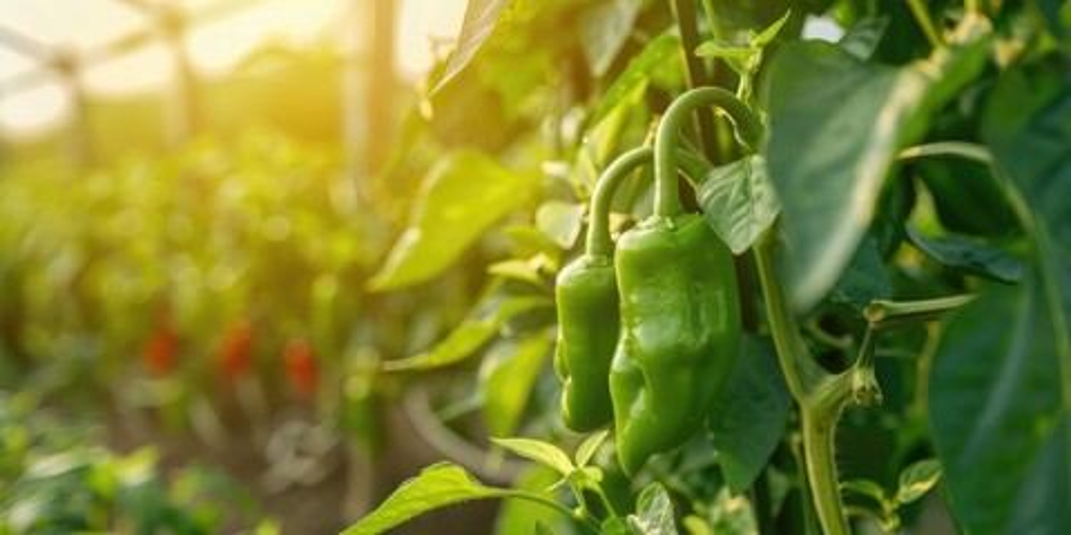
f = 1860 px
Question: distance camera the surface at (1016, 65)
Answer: 62.0 cm

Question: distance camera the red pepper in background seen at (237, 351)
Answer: 243.1 cm

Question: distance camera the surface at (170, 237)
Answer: 292.2 cm

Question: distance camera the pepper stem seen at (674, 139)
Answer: 75.6 cm

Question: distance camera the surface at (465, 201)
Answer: 111.3 cm

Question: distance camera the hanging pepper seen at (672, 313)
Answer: 77.6 cm

